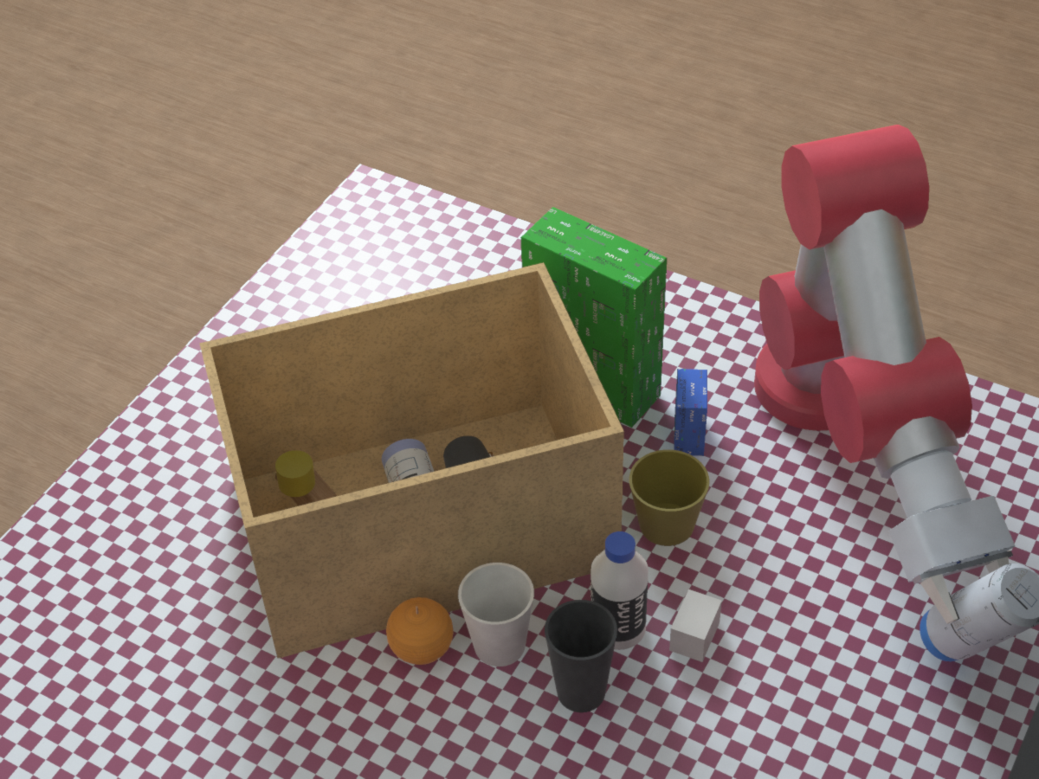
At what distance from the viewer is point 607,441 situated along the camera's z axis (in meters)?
1.61

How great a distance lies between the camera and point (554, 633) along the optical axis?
1.61 metres

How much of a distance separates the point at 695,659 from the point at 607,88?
2438 millimetres

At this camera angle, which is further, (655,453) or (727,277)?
(727,277)

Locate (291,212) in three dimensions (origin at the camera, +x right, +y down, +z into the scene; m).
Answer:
(-0.509, -0.395, 3.631)

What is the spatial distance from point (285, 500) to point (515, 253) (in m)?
0.48

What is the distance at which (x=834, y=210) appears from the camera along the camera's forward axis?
5.342ft

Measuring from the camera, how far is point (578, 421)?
5.745ft

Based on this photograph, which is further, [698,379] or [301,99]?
[301,99]

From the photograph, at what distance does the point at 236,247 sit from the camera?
3.56 metres

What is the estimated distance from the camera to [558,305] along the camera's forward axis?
1.73 metres

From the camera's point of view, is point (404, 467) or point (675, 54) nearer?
point (404, 467)

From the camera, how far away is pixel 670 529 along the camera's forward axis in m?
1.75

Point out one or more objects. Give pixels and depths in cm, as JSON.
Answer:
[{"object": "block", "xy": [695, 625], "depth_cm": 166.4}, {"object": "cup", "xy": [497, 603], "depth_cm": 169.6}]

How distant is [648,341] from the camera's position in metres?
1.83

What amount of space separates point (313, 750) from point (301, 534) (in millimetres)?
227

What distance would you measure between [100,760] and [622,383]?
2.287 ft

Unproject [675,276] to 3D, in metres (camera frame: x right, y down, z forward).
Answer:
(0.200, -0.144, 2.078)
